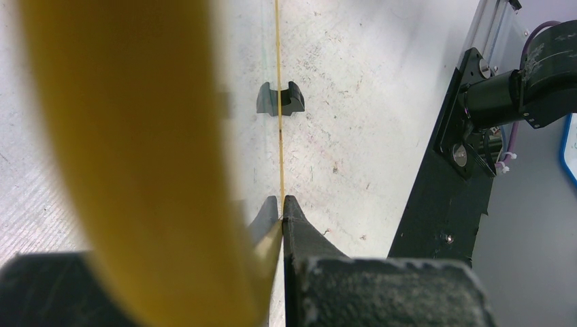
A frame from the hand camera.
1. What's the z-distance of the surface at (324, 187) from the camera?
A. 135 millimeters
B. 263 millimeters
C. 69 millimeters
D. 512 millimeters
B.
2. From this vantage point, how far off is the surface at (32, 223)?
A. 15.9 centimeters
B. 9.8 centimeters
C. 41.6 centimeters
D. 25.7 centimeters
A.
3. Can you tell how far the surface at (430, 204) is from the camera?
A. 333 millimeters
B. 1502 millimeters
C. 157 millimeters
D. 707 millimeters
A.
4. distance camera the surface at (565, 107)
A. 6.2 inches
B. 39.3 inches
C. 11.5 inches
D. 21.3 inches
C.
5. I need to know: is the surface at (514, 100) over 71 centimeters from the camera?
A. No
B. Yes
A.
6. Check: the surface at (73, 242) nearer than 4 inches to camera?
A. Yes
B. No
B.
